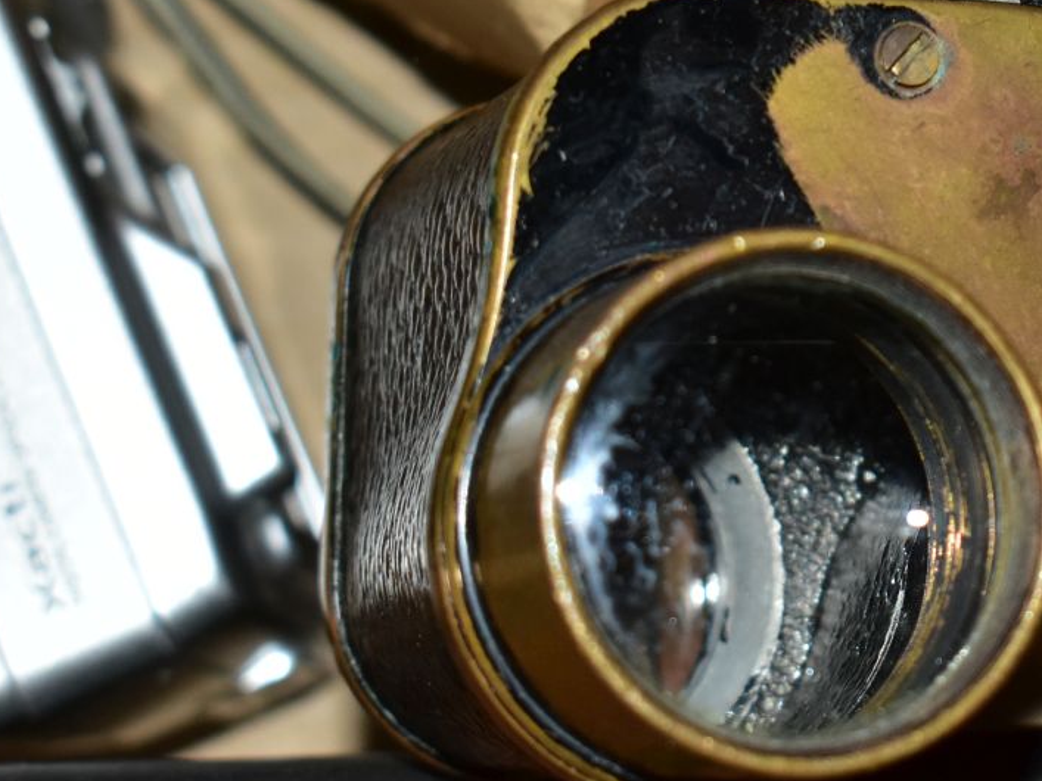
Question: please estimate depth for the brass lens barrel at <761, 513>
No need to be exact. Don't use digits.
Answer: two hundred eighty millimetres

Question: Judging by the image, how wide do you think the brass lens barrel at <761, 513> is? No need to be exact. Don't use digits.
Answer: thirty-nine millimetres

